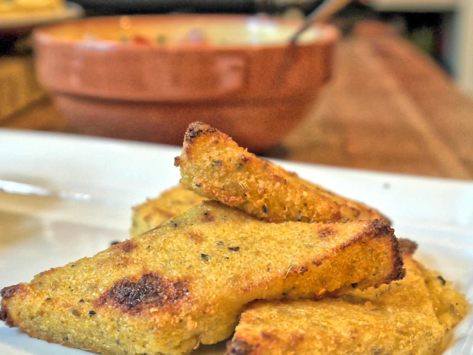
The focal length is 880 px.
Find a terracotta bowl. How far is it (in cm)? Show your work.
Position in the image: (183, 76)
Opposite edges: (37, 71), (329, 76)
Size in pixels = sqrt((329 - 37)**2 + (76 - 71)**2) = 292 px
Real size ~ 15.4 cm
Distance = focal length * real size / size in pixels = 880 * 15.4 / 292 = 46.4 cm
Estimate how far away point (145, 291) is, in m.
0.265
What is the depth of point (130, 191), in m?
0.400
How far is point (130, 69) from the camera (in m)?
0.450
